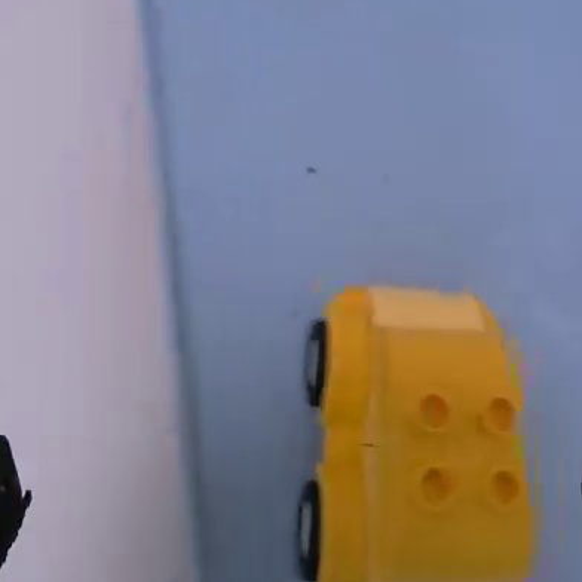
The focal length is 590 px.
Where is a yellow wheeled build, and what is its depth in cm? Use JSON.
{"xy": [413, 512], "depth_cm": 12.8}
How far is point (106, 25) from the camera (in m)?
0.228
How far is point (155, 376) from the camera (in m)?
0.189
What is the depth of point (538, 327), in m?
0.206
